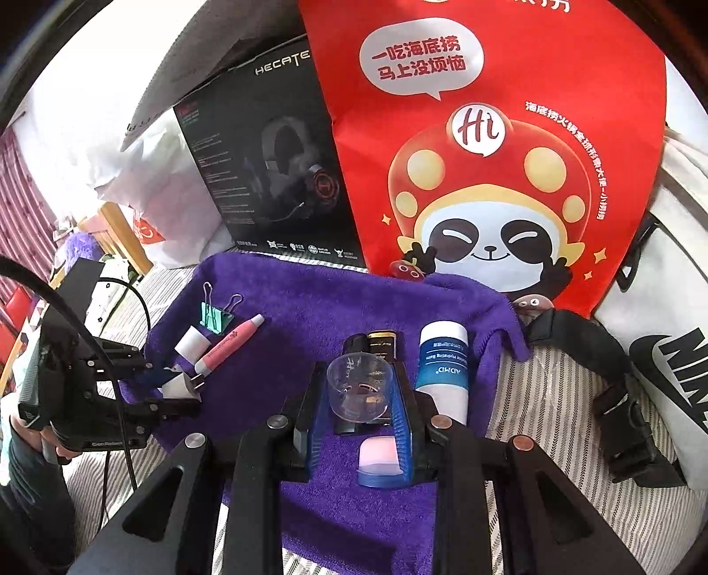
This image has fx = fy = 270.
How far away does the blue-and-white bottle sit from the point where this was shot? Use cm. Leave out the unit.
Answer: 16.3
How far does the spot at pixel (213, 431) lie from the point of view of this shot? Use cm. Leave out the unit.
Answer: 19.3
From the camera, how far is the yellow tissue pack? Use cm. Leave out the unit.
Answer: not found
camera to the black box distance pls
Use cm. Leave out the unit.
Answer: 21.2
